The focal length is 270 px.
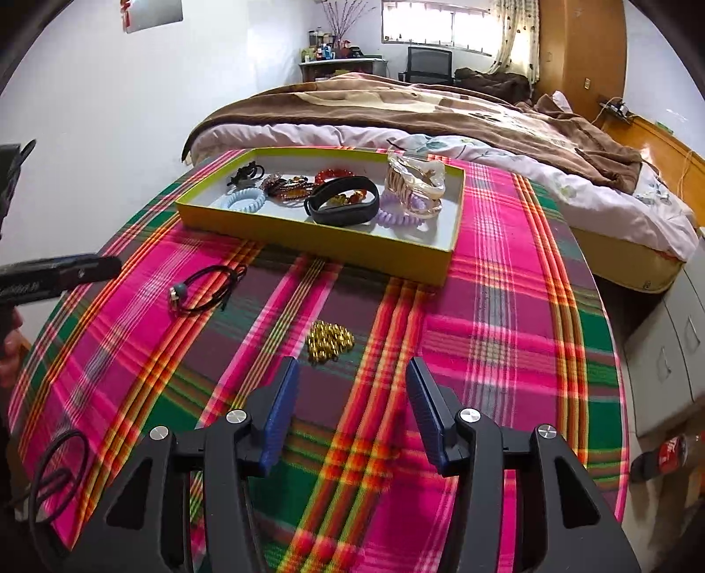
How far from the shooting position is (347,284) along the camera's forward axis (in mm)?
191

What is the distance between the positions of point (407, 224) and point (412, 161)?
0.075m

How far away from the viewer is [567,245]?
0.710ft

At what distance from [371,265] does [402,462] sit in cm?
13.2

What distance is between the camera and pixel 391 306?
0.177 meters

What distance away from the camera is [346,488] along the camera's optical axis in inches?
4.17

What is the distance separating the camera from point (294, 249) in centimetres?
21.6

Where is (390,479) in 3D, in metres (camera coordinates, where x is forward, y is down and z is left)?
(0.108, 0.088, -0.019)

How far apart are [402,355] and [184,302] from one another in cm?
16.9

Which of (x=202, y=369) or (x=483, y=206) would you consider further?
(x=483, y=206)

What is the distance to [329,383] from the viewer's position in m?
0.144

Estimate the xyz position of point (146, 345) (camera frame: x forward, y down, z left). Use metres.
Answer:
(0.161, 0.037, 0.154)

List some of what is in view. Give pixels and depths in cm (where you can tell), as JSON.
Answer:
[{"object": "little gold chain", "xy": [329, 336]}, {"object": "plaid tablecloth", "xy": [507, 282], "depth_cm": 18.7}, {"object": "black cord bracelet", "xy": [203, 289]}, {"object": "yellow tray", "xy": [335, 240], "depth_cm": 18.9}]

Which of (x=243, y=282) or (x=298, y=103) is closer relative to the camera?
(x=243, y=282)

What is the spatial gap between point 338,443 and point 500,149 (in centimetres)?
70.1

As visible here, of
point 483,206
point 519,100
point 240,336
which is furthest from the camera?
point 519,100

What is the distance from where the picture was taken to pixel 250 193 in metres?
0.279

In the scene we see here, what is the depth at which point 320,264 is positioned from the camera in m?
0.206
